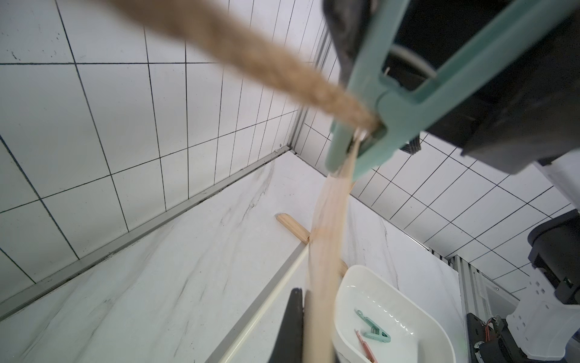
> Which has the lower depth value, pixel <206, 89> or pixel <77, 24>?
Pixel <77, 24> is closest.
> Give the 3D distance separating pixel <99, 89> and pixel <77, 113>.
Approximately 3.8 centimetres.
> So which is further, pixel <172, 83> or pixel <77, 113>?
That would be pixel <172, 83>.
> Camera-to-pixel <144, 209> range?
It's about 40.8 centimetres away.
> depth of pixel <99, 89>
About 25.7 centimetres from the camera.
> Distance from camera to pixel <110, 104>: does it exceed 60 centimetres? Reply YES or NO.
NO.
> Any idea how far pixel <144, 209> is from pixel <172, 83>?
The distance is about 24.2 centimetres.
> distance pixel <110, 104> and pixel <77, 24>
I'd say 8.6 centimetres.
